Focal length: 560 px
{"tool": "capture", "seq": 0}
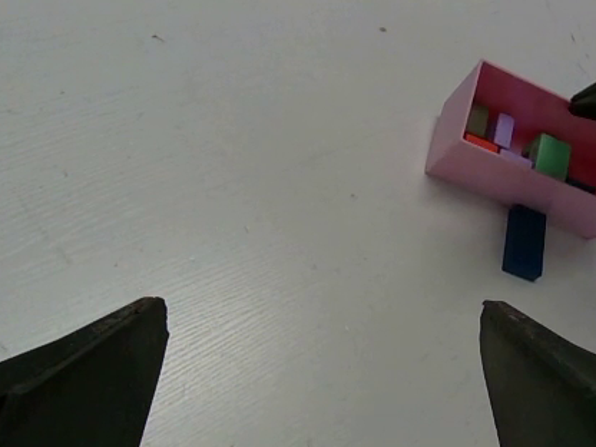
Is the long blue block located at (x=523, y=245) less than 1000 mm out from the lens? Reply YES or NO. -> YES.
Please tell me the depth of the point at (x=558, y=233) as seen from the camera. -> 475 mm, roughly.
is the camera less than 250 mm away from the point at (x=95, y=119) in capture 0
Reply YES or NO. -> NO.
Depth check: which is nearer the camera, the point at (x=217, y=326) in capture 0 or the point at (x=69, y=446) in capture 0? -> The nearer one is the point at (x=69, y=446) in capture 0.
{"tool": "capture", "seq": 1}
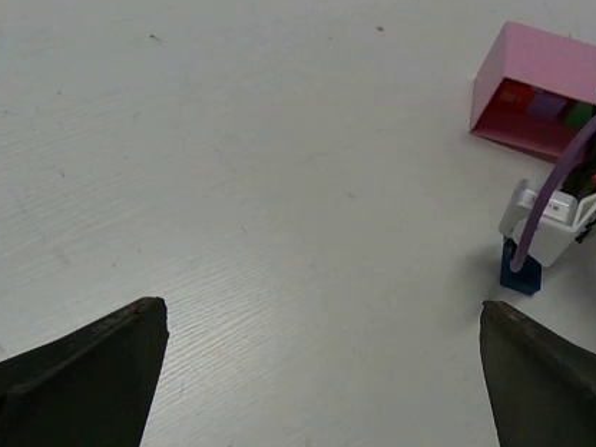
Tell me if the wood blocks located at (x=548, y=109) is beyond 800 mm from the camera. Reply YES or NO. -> NO.
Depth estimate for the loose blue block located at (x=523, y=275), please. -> Estimated at 432 mm.
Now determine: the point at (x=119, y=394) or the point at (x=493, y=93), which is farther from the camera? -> Farther: the point at (x=493, y=93)
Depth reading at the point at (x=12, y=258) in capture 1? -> It's 359 mm away.
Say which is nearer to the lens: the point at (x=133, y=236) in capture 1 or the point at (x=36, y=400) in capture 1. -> The closer one is the point at (x=36, y=400) in capture 1.
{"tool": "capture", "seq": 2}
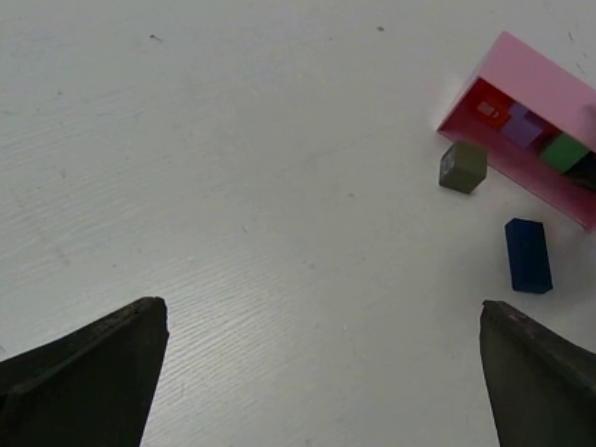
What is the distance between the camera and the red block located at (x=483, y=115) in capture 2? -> Approximately 483 mm.
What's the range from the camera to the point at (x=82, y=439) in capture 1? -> I'd say 105 mm.
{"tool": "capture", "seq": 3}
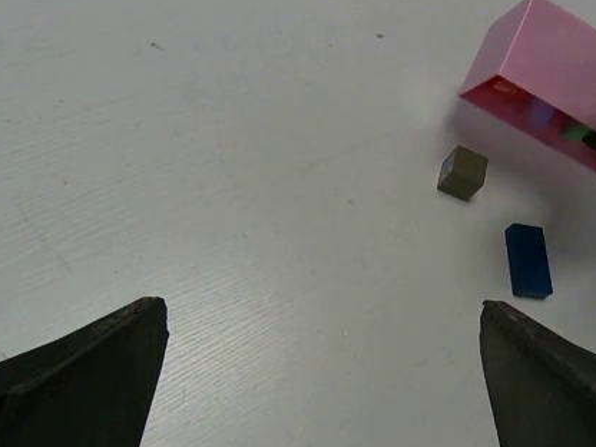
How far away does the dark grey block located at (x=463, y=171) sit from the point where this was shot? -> Close to 446 mm.
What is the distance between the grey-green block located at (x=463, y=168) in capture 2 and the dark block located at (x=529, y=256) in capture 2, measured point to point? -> My estimate is 89 mm.
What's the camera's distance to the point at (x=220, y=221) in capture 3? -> Roughly 408 mm.
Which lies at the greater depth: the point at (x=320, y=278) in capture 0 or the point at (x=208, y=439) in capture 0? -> The point at (x=320, y=278) in capture 0, by depth.
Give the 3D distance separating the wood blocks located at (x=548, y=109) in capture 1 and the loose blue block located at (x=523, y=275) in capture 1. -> The distance is about 144 mm.
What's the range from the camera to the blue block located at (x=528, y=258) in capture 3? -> I'd say 441 mm.
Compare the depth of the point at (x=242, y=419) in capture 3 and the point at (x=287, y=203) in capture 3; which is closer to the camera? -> The closer one is the point at (x=242, y=419) in capture 3.
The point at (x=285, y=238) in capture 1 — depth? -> Roughly 410 mm.
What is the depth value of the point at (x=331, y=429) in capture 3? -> It's about 359 mm away.
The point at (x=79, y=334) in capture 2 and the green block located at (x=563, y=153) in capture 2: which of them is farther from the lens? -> My answer is the green block located at (x=563, y=153) in capture 2.
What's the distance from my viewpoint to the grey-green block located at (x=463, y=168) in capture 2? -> Estimated at 443 mm.
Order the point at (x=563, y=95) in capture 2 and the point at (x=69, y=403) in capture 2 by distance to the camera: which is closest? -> The point at (x=69, y=403) in capture 2 is closer.
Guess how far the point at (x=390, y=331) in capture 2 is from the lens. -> I'd say 397 mm.
